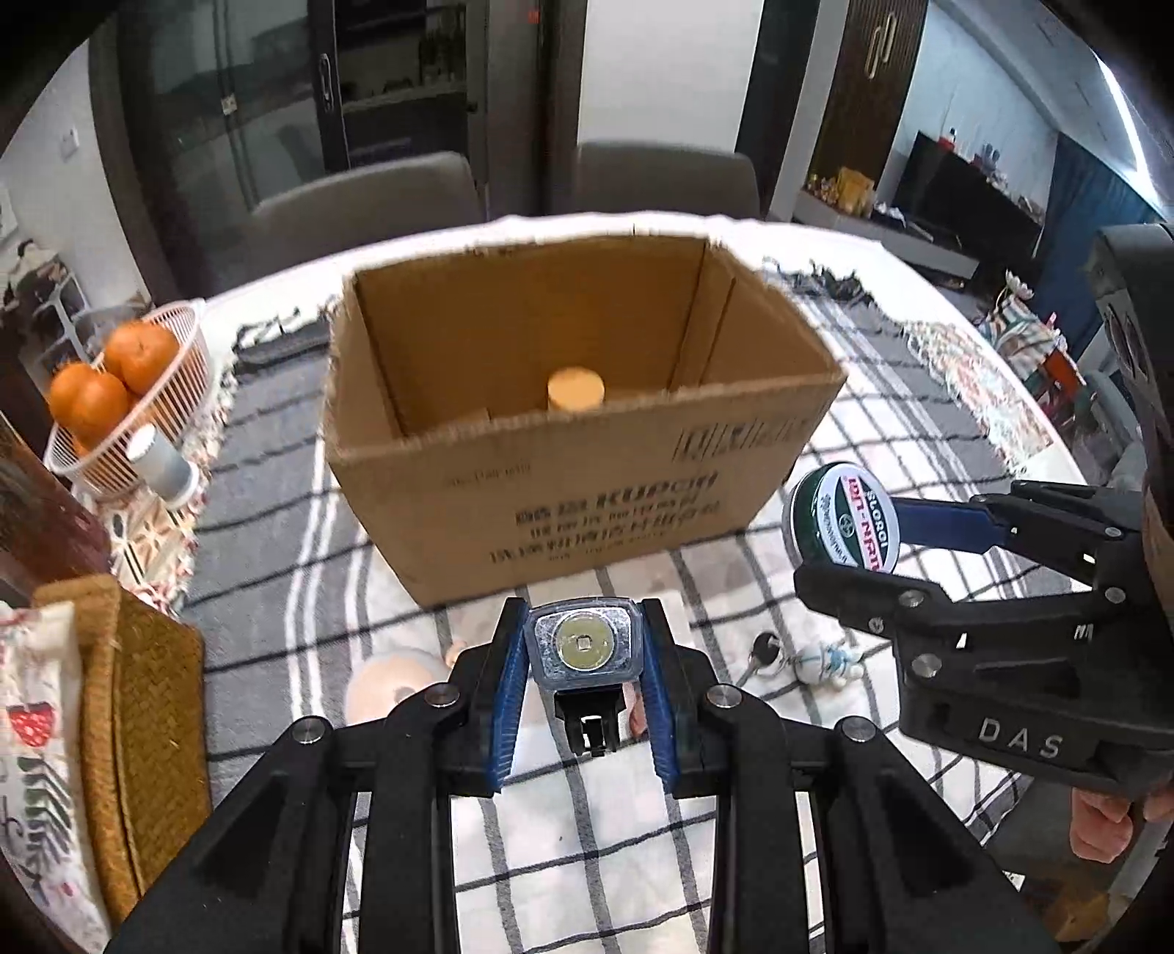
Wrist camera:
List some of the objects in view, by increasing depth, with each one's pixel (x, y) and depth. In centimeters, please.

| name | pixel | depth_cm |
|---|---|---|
| cardboard box | [497, 418] | 34.4 |
| gray chair | [329, 215] | 49.1 |
| gray chair | [607, 177] | 60.4 |

